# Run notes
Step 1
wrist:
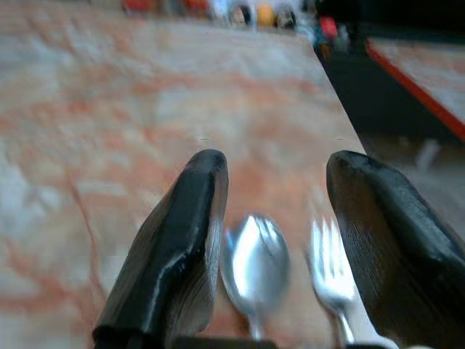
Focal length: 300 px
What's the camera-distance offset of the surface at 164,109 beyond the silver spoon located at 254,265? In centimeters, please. approx. 16.2 cm
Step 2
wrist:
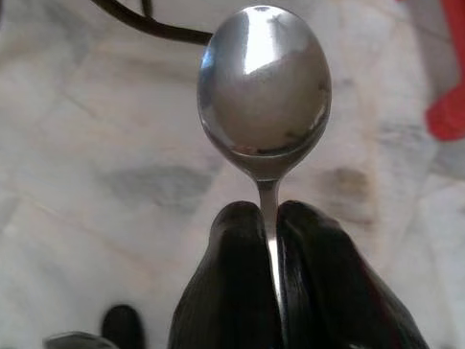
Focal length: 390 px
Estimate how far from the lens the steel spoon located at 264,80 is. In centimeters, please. approx. 10.9 cm
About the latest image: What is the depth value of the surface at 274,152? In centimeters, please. approx. 11.0 cm
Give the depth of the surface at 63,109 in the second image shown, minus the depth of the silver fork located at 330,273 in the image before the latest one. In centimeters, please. 52.7 cm
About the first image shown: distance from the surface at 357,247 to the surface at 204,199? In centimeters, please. approx. 4.3 cm
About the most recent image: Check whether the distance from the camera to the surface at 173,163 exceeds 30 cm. yep
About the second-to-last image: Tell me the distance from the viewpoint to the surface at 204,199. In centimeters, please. approx. 6.7 cm
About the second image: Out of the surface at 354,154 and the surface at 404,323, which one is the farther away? the surface at 354,154
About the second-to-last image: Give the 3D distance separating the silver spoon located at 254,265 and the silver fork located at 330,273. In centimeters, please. approx. 4.9 cm
